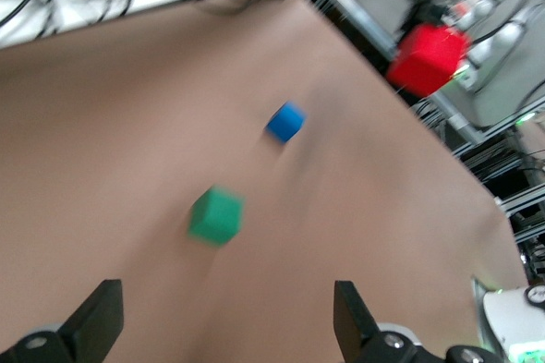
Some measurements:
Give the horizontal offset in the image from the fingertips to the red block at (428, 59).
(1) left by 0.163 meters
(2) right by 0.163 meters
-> (2)
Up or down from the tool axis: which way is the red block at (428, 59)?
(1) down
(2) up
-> (2)
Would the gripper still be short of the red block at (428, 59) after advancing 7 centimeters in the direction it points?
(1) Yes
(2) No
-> (1)
